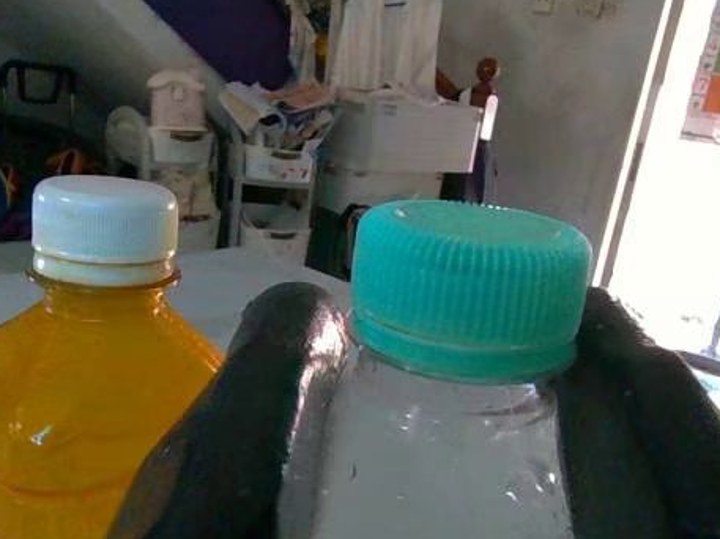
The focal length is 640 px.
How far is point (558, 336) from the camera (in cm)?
7.5
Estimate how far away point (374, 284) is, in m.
0.08
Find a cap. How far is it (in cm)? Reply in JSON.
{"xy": [473, 286], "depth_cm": 7.0}
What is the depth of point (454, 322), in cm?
7.1
